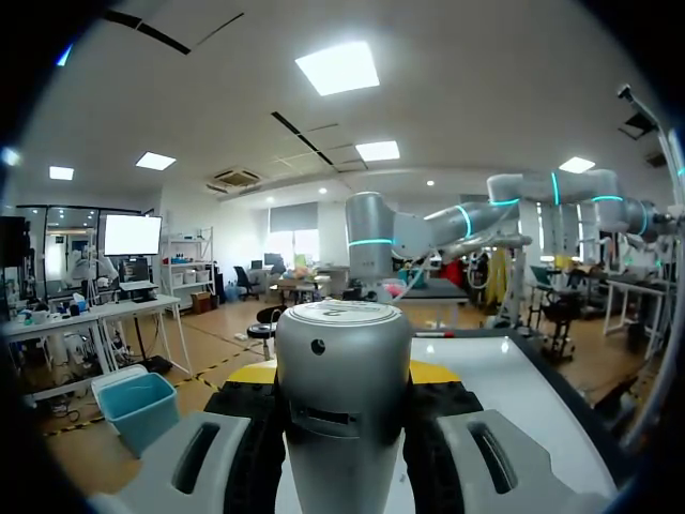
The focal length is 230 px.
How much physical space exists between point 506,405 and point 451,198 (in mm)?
4931

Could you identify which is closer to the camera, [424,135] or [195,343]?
[195,343]

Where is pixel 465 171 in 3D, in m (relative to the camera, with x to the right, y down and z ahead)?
(2.105, -1.674, 3.437)

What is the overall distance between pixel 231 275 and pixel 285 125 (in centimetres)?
394.6

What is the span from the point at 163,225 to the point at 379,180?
4.504 m

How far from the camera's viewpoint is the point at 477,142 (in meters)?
2.511

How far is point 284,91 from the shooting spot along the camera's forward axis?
5.340ft

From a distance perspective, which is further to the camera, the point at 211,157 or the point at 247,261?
the point at 247,261

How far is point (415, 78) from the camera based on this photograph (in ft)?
4.831

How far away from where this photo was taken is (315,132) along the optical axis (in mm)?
2524

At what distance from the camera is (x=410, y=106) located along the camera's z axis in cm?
195.1

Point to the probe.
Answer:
[344,418]

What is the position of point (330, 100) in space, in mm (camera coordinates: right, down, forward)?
(-180, -1681, 1861)

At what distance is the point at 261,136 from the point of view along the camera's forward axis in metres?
2.442

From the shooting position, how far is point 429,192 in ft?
15.144

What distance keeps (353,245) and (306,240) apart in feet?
16.199

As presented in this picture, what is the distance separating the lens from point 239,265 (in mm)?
5213

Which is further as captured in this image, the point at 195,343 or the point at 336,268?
the point at 336,268
